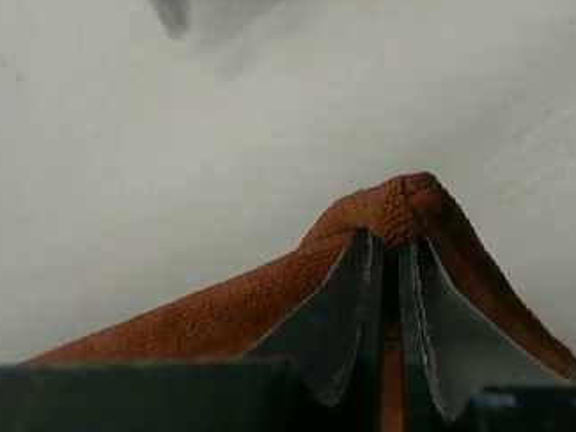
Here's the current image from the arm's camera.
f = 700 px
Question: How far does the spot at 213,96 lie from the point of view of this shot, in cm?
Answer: About 53.4 centimetres

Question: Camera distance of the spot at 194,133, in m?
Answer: About 0.541 metres

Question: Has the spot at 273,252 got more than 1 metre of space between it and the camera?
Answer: No

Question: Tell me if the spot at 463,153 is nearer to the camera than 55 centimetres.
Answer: Yes

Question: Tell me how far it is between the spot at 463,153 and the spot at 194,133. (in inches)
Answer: About 8.3 inches

